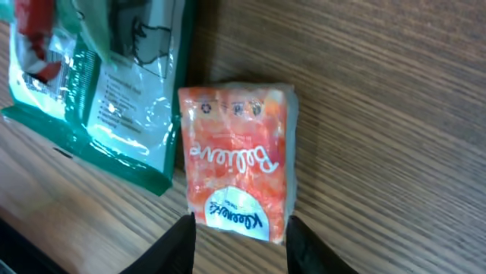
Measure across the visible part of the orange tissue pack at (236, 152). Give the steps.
True size ≈ 7.3 cm
Edge pixels: (235, 231), (238, 83)
Size in the image = √((238 − 235)² + (231 − 83)²) = 148 px
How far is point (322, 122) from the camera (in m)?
0.120
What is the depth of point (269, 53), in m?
0.121
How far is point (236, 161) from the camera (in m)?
0.113
